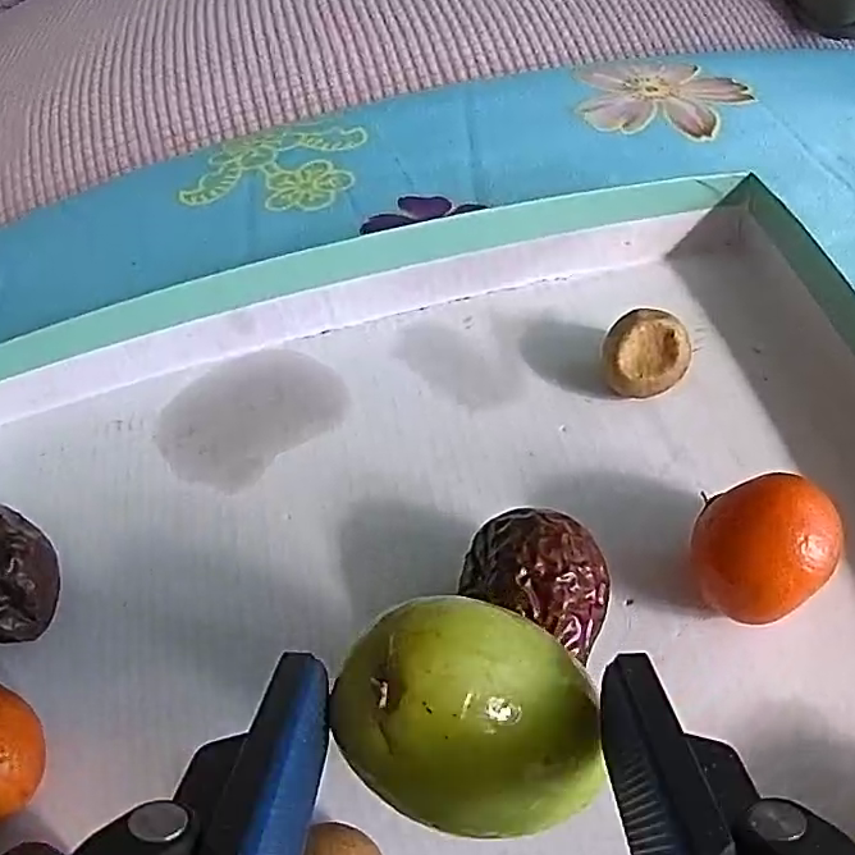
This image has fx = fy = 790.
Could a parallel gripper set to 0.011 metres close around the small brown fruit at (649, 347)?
No.
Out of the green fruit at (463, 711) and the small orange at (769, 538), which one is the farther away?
The more distant is the small orange.
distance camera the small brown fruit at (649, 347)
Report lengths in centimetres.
It's 20.9 centimetres away.
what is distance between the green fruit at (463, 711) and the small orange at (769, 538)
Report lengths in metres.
roughly 0.086 metres
